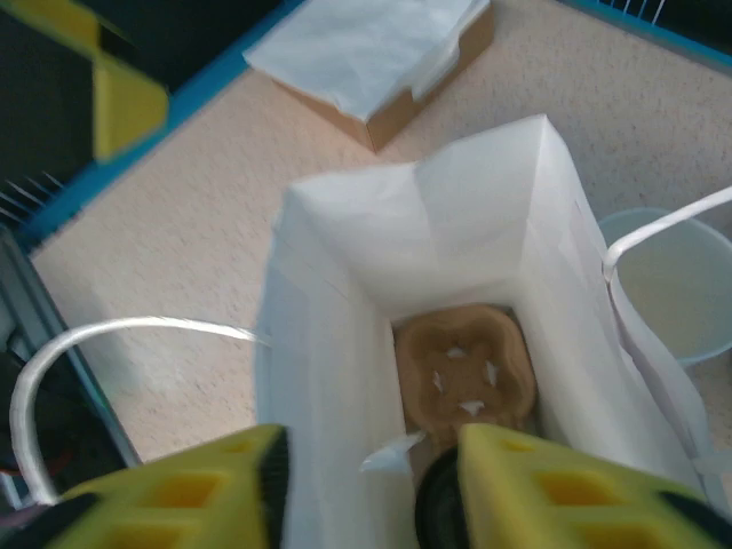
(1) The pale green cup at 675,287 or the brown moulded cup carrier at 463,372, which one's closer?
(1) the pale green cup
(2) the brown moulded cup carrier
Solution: 1
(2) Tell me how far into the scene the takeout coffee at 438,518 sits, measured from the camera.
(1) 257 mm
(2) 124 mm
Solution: 1
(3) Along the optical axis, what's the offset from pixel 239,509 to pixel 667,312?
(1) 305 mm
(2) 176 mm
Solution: 2
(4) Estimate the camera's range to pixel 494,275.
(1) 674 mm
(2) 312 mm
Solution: 2
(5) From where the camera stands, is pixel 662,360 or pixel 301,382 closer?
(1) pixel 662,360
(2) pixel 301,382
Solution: 1
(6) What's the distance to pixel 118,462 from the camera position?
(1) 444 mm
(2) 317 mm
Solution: 1
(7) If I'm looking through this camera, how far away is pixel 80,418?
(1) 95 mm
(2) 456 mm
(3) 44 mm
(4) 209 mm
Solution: 2
